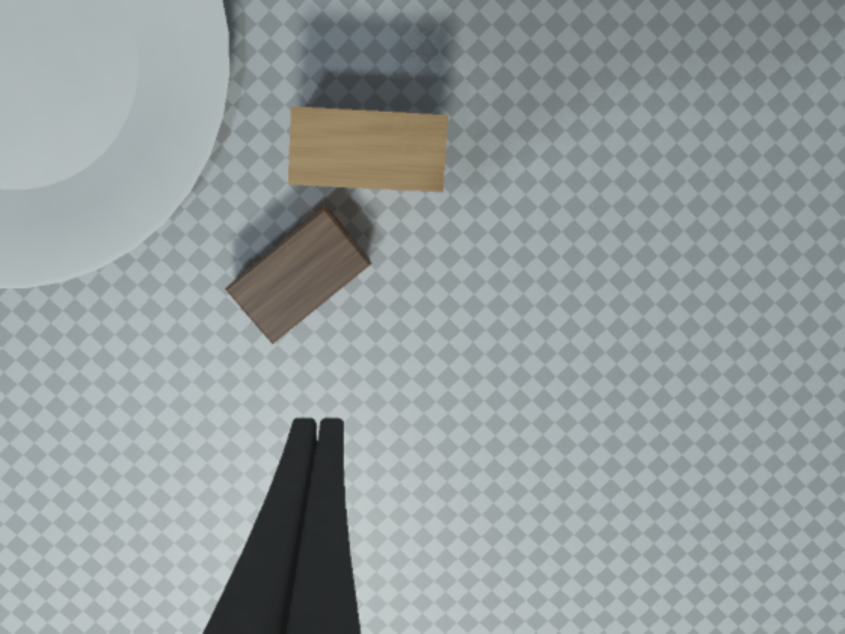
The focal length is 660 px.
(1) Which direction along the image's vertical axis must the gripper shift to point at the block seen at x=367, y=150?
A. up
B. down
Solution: A
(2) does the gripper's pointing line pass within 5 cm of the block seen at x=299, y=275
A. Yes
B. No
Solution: A
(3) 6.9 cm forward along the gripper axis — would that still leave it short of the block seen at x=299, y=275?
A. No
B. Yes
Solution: B
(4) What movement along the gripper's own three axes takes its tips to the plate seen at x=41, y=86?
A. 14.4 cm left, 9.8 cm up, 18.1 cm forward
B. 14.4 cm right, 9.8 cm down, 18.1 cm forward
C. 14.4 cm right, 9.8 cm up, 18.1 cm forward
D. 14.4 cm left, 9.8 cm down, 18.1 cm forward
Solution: A
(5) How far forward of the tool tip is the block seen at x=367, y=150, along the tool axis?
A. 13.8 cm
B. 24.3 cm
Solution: A
